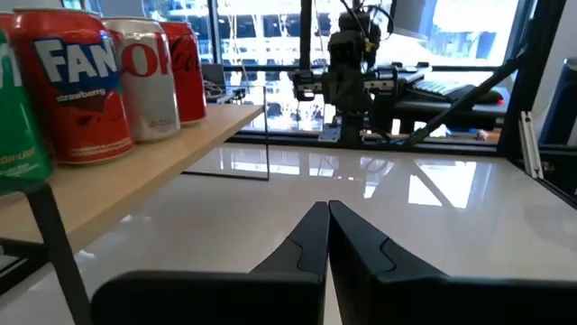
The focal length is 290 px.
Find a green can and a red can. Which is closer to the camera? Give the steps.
Green can: pixel (24, 159), depth ≈ 19.6 cm
Red can: pixel (183, 41), depth ≈ 33.9 cm
Depths: 19.6 < 33.9
Answer: green can
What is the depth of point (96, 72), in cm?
23.0
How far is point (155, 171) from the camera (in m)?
0.245
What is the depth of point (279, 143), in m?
0.783
